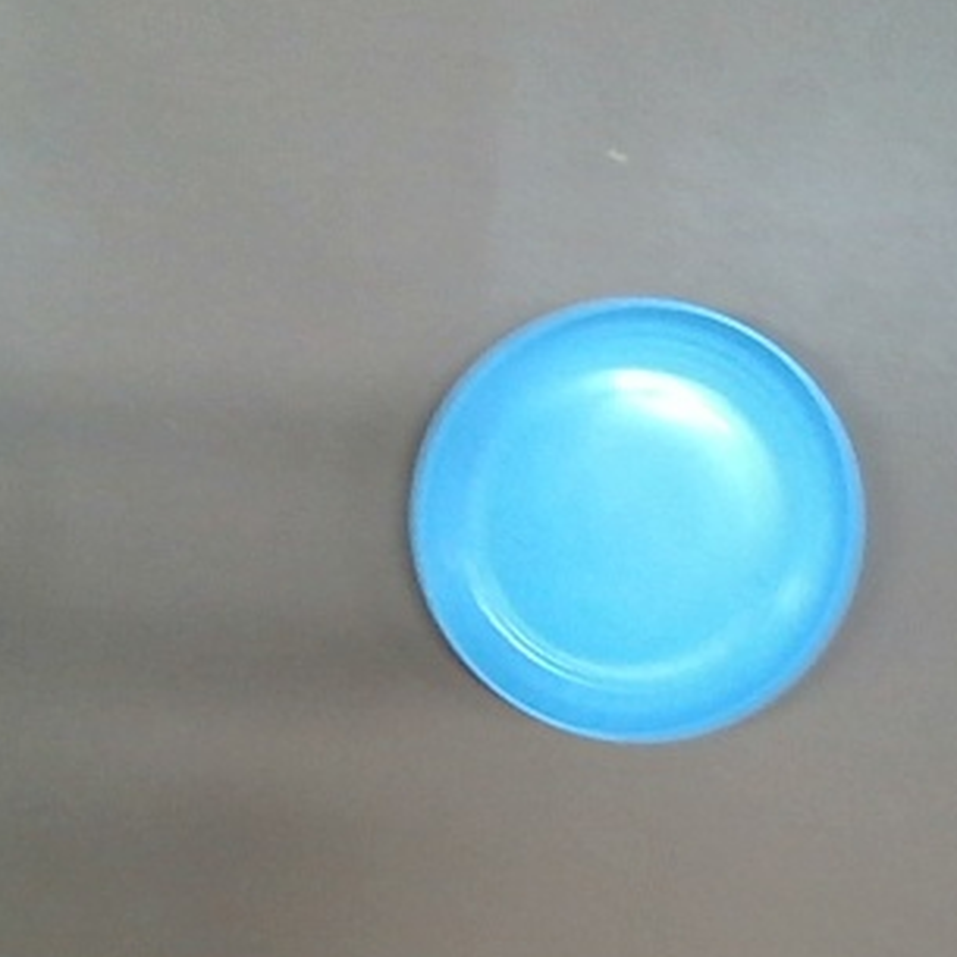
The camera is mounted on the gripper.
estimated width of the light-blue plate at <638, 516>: 20.0 centimeters.
